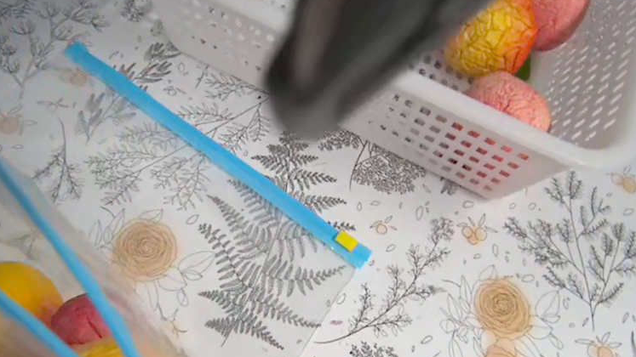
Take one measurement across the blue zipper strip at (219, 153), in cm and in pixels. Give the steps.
Actual size ≈ 26.3 cm
Endpoints: (70, 45), (366, 261)
Apparent size = √((366 − 70)² + (261 − 45)²) = 366 px
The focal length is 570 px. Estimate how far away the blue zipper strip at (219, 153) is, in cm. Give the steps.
Distance from the camera = focal length × actual size / apparent size = 570 × 26.3 / 366 = 41.0 cm
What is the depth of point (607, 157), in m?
0.30
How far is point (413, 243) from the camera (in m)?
0.39
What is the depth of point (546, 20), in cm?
43.7
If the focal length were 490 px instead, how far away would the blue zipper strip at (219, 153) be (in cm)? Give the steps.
Distance from the camera = focal length × actual size / apparent size = 490 × 26.3 / 366 = 35.2 cm
